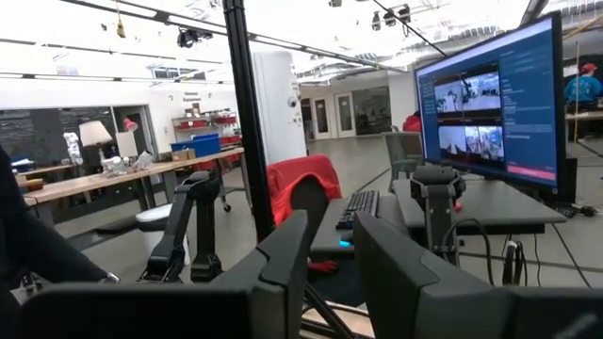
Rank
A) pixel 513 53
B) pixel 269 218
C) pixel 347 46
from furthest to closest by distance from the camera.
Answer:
pixel 347 46, pixel 513 53, pixel 269 218

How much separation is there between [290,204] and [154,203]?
258.1 cm

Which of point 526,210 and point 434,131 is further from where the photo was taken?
point 434,131

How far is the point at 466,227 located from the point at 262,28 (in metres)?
3.616

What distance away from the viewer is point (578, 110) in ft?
14.877

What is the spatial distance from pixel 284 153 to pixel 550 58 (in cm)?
391.7

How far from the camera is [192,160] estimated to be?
331.2 centimetres

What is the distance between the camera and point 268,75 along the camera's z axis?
14.243 ft

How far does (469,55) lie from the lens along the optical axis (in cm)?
96.4

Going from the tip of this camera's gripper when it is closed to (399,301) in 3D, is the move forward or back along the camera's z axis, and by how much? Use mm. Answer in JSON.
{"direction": "back", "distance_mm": 43}

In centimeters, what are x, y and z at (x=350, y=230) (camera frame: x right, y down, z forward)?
(18.4, 22.2, 113.0)

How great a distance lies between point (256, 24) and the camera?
3.764m

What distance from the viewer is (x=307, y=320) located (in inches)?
30.42

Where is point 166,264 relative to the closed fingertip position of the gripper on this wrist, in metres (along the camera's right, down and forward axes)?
(-0.330, 0.204, 0.609)

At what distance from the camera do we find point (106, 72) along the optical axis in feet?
15.223

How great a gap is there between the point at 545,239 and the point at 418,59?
3324mm

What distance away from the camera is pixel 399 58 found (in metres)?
5.053

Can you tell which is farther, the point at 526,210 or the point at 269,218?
the point at 526,210

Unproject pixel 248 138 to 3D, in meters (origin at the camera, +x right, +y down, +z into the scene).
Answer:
(-0.114, -0.068, 0.658)

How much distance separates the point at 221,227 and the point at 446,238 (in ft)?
11.606

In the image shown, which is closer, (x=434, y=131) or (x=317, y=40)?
(x=434, y=131)

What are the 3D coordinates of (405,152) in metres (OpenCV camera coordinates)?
(0.898, -0.157, 2.623)

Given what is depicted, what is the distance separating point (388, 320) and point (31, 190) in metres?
3.381

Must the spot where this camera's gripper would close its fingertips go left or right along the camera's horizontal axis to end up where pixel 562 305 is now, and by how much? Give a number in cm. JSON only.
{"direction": "right", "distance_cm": 1.9}

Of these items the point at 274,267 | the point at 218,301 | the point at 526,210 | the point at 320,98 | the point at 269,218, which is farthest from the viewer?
the point at 320,98

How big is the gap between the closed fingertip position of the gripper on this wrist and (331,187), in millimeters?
1659

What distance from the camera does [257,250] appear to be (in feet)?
0.245
